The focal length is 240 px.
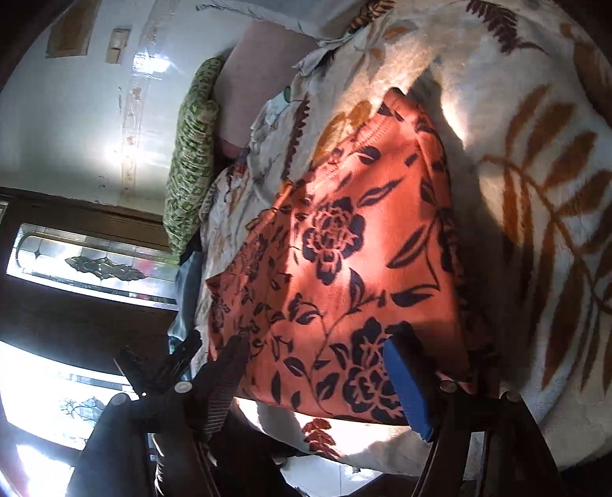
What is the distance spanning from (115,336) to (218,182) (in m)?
1.011

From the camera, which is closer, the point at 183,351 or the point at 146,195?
the point at 183,351

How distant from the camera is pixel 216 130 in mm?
649

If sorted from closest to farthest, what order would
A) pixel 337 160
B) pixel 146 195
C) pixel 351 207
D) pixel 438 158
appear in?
pixel 438 158 < pixel 351 207 < pixel 337 160 < pixel 146 195

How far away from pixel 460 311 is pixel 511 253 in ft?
0.135

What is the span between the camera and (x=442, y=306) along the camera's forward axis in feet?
0.326

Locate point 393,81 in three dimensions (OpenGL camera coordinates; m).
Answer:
(0.095, 0.193, -0.215)

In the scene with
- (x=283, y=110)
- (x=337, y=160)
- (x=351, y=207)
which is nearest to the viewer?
(x=351, y=207)

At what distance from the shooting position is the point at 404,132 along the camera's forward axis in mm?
150

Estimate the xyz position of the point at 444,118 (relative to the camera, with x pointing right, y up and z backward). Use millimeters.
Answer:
(103, 103, -144)

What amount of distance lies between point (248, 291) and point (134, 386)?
9.32 inches

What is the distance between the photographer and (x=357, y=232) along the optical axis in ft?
0.570

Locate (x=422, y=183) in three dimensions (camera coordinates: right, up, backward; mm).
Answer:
(69, 41, -130)

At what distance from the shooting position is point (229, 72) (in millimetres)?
516

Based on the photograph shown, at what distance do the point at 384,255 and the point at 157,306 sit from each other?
1394 millimetres

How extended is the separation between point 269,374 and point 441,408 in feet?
0.637

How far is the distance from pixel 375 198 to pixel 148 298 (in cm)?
140.1

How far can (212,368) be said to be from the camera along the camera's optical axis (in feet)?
0.270

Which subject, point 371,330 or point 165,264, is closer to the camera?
point 371,330

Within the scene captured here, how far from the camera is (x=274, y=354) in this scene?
21.7cm

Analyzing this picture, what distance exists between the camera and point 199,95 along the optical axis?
0.530m

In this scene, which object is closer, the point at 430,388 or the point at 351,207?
the point at 430,388

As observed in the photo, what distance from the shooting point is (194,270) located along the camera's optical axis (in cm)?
79.5
